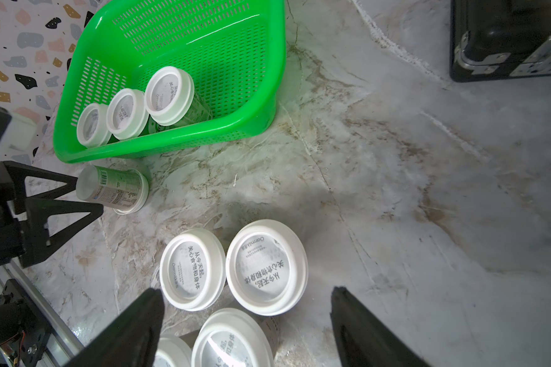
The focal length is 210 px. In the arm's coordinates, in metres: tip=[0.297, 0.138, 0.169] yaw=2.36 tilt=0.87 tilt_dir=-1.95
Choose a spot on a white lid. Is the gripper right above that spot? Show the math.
White lid: pixel (266, 258)
Going straight down, the gripper lands at: (290, 278)
Offset right in the picture ≈ -0.021 m
Offset up in the picture ≈ 0.013 m
Picture right, in the arm's axes = (cos(yaw), sin(yaw)) = (cos(2.36), sin(2.36)) = (-0.710, 0.704)
Picture up, in the arm's axes = (-sin(yaw), cos(yaw)) = (-0.704, -0.710)
Move = offset right * picture right + offset up * picture up = -0.021 * (-0.710, 0.704) + 0.013 * (-0.704, -0.710) = (0.006, -0.024) m
New position = tip + move = (0.297, 0.138) + (0.006, -0.024) = (0.303, 0.114) m
Distance to move = sqrt(0.006^2 + (-0.024)^2) = 0.025 m
Lined up (within 0.02 m)? 0.025 >= 0.02, so no
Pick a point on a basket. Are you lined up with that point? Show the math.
Basket: pixel (214, 34)
Going straight down, the gripper lands at: (290, 278)
Offset right in the picture ≈ -0.127 m
Offset up in the picture ≈ 0.354 m
Picture right, in the arm's axes = (cos(yaw), sin(yaw)) = (cos(2.36), sin(2.36)) = (-0.710, 0.704)
Picture up, in the arm's axes = (-sin(yaw), cos(yaw)) = (-0.704, -0.710)
Move = offset right * picture right + offset up * picture up = -0.127 * (-0.710, 0.704) + 0.354 * (-0.704, -0.710) = (-0.159, -0.341) m
New position = tip + move = (0.297, 0.138) + (-0.159, -0.341) = (0.138, -0.203) m
Distance to move = sqrt((-0.159)^2 + (-0.341)^2) = 0.376 m
Lined up (within 0.02 m)? 0.376 >= 0.02, so no
